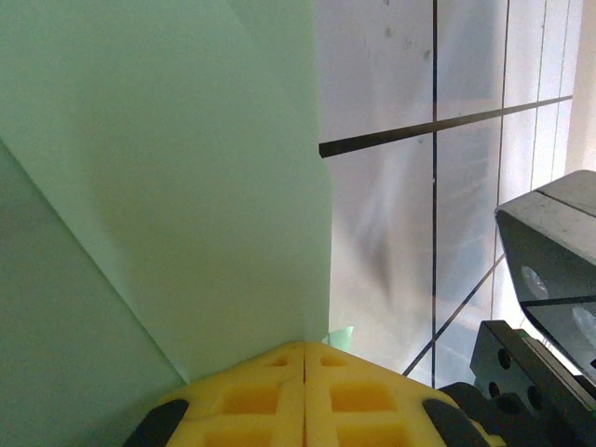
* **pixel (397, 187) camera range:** 13 centimeters
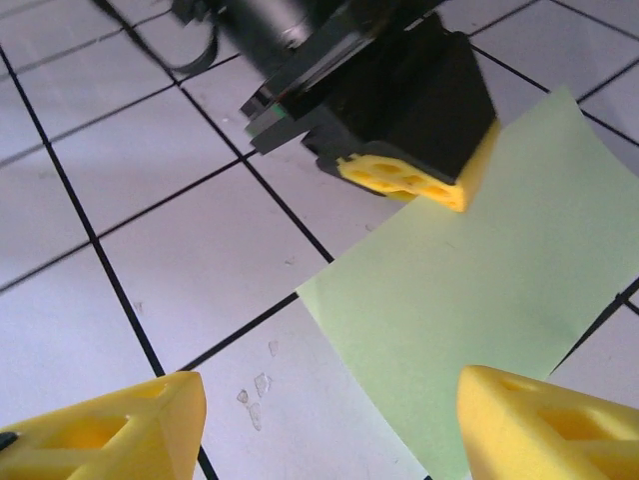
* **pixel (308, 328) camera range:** 19 centimeters
